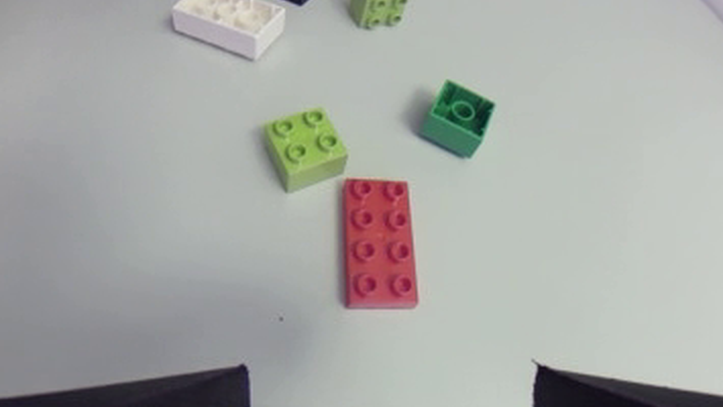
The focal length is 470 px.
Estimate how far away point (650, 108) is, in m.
0.33
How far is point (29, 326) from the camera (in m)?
0.17
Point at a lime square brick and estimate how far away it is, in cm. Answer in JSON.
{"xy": [308, 153], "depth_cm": 21.1}
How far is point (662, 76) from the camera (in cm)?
35.5
